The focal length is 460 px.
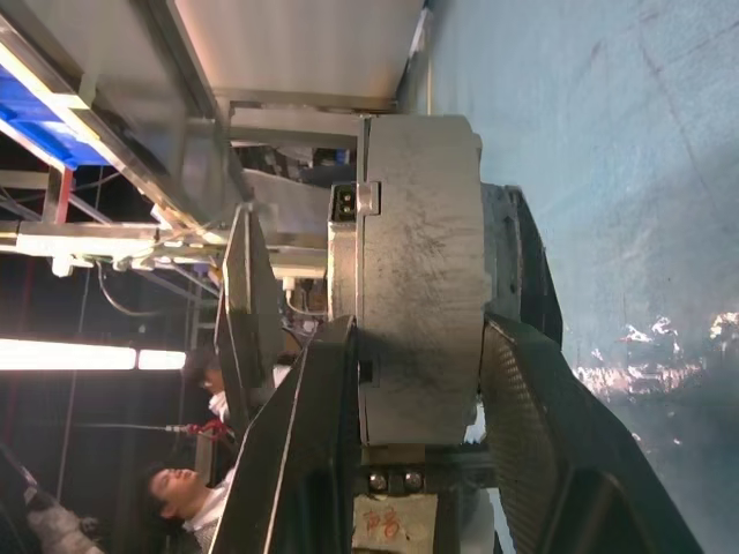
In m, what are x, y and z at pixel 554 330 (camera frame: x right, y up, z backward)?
(0.046, -0.013, -0.110)

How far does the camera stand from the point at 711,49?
0.157 m

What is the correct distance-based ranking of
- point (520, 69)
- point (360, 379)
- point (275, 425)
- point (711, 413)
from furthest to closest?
1. point (520, 69)
2. point (711, 413)
3. point (360, 379)
4. point (275, 425)

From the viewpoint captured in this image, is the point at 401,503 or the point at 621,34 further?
the point at 621,34

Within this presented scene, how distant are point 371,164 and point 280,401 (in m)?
0.054

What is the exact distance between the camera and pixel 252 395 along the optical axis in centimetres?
12.7

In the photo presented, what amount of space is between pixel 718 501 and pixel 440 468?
0.344 ft

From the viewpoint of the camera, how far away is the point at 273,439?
0.216ft

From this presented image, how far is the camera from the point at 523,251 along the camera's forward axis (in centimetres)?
10.8

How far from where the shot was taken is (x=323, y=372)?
0.075 meters

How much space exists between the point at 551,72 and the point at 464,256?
0.242m

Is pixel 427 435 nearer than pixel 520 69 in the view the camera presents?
Yes

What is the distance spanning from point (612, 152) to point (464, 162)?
0.492 ft

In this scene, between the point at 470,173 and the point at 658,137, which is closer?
the point at 470,173

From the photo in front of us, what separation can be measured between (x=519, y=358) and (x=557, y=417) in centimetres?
1.3

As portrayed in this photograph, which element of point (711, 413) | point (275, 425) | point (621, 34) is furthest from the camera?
point (621, 34)

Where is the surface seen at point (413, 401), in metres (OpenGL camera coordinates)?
(0.010, -0.027, -0.098)

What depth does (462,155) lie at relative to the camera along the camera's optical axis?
0.326 feet

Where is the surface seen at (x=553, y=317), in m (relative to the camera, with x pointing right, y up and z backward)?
(0.045, -0.010, -0.110)

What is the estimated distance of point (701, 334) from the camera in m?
0.156

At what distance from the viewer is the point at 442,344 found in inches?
3.64

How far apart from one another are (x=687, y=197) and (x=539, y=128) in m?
0.142

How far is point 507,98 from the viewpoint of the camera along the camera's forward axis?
0.353 meters
